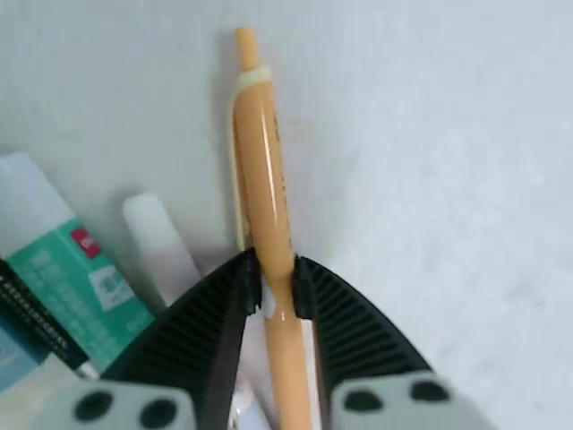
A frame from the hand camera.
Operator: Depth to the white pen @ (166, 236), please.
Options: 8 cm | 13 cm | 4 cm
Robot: 13 cm
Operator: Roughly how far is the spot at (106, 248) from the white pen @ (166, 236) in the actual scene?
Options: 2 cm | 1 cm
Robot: 2 cm
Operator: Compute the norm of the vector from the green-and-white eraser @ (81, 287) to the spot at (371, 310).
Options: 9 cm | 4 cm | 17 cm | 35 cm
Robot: 9 cm
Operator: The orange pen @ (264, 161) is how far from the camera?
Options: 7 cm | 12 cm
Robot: 12 cm
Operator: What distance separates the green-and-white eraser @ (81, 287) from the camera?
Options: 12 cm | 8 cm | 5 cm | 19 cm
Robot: 12 cm
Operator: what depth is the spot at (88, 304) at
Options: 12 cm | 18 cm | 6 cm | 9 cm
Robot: 12 cm
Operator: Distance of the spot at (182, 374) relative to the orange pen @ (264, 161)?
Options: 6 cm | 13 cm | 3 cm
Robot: 6 cm
